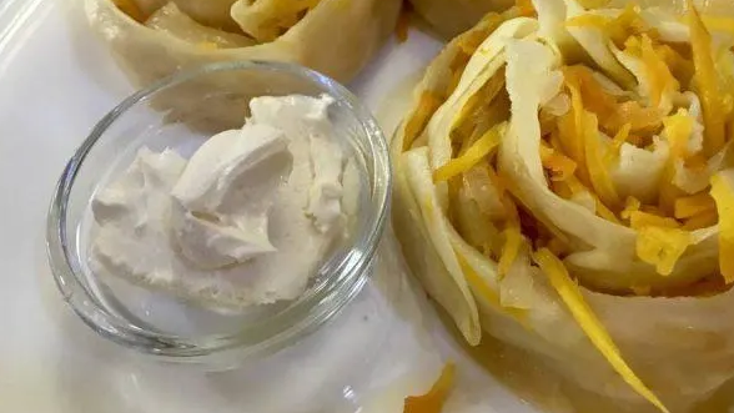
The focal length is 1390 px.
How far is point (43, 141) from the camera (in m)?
0.309
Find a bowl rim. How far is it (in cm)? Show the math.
Position in the image: (288, 315)
Edges: (59, 290), (391, 187)
Span in pixels = sqrt((391 - 59)^2 + (290 - 187)^2) = 348 px
Real span ≈ 6.6 cm
Distance = focal length * real span / span in pixels = 1390 * 6.6 / 348 = 26.4 cm
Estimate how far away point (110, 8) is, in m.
0.305
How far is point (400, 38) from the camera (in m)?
0.337
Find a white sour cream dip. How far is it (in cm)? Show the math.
Position in the image: (231, 210)
Edges: (94, 265), (353, 162)
Span in pixels = sqrt((353 - 94)^2 + (265 - 162)^2) = 279 px
Real span ≈ 5.2 cm
Distance = focal length * real span / span in pixels = 1390 * 5.2 / 279 = 25.9 cm
